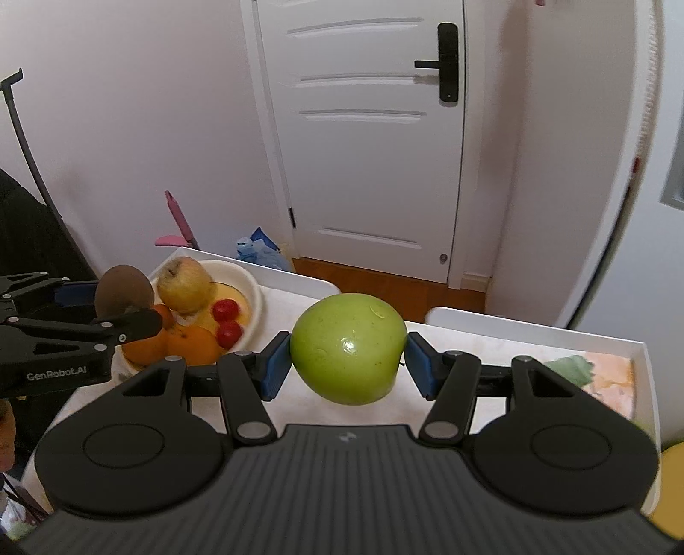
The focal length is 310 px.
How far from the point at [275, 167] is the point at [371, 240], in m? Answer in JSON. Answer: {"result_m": 0.545}
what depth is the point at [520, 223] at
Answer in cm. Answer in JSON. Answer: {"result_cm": 78.7}
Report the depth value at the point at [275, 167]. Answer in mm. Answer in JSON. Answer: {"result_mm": 1358}
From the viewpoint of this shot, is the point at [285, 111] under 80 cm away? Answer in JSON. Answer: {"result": false}
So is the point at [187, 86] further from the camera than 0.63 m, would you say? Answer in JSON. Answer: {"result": true}
